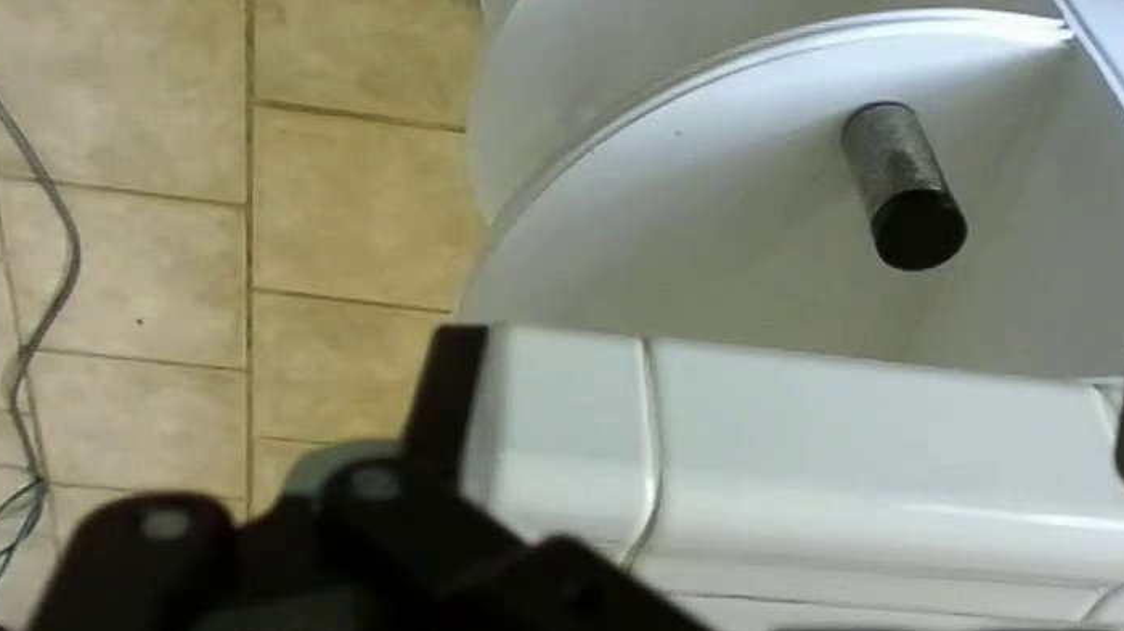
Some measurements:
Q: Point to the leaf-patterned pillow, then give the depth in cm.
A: Not in view.
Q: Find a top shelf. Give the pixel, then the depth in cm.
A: [707, 206], 68 cm
